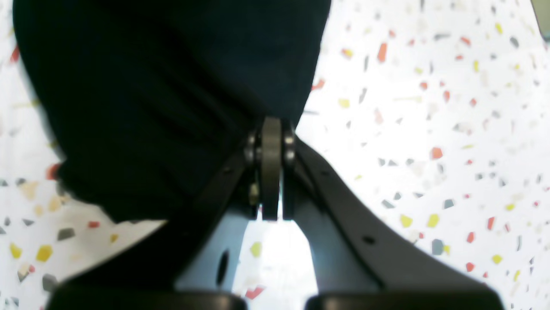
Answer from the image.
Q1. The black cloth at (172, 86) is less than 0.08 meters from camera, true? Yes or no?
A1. No.

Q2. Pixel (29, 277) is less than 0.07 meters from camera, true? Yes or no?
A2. No.

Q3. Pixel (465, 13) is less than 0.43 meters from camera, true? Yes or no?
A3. Yes.

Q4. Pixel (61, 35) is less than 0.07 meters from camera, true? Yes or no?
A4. No.

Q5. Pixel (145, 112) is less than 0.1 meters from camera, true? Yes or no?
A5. No.

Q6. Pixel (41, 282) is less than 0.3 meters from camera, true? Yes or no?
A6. Yes.

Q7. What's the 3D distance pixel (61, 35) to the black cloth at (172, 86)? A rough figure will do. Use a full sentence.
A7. As the crow flies, pixel (61, 35) to the black cloth at (172, 86) is 0.09 meters.

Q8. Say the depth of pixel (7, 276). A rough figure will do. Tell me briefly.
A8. The camera depth at pixel (7, 276) is 0.16 meters.

